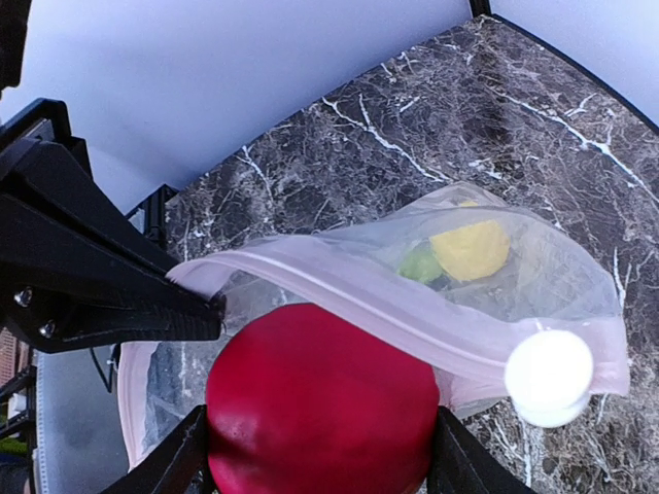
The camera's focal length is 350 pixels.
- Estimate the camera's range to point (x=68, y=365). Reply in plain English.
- Estimated at 56.0 cm.
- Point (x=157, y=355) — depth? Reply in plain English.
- Point (x=157, y=355) sits about 46.4 cm away.
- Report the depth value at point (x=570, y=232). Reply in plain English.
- Depth: 29.8 cm.
